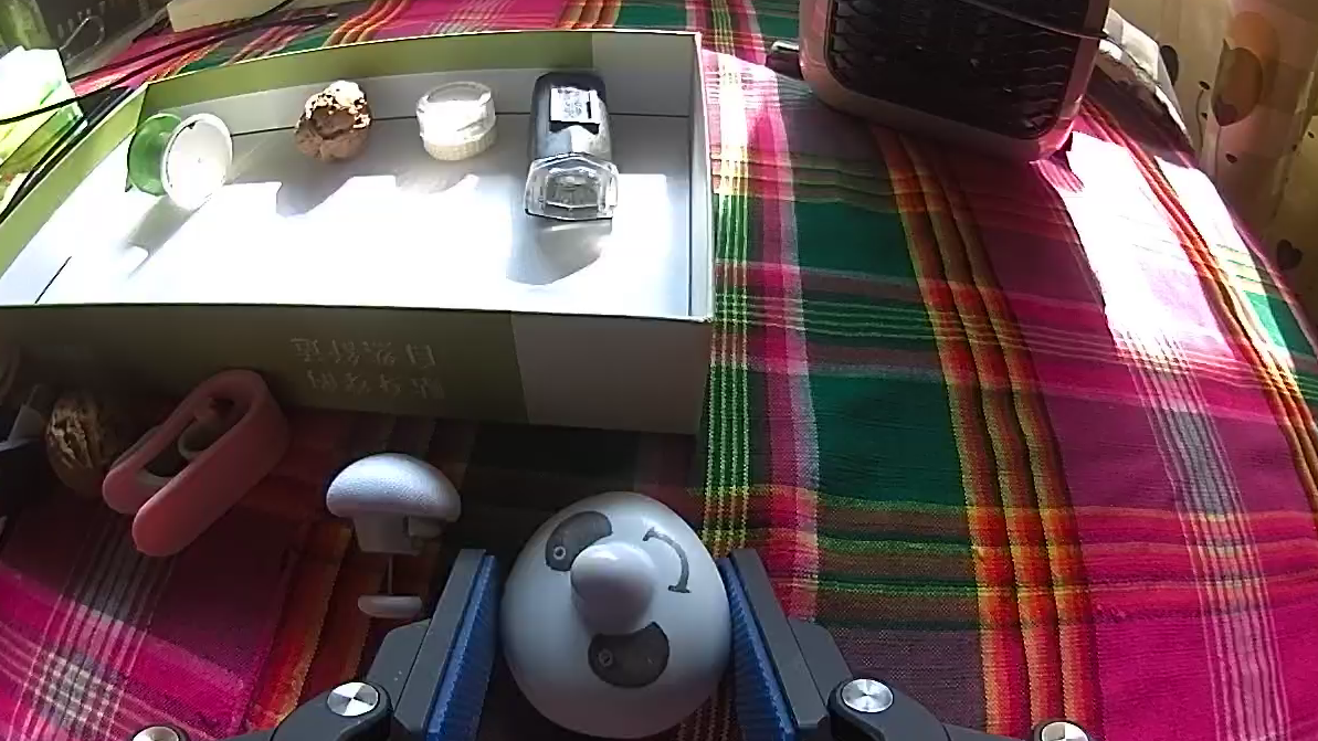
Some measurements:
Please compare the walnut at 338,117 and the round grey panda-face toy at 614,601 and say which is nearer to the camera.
round grey panda-face toy
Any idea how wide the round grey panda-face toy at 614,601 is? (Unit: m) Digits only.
0.038
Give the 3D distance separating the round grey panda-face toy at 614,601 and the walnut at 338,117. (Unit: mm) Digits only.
191
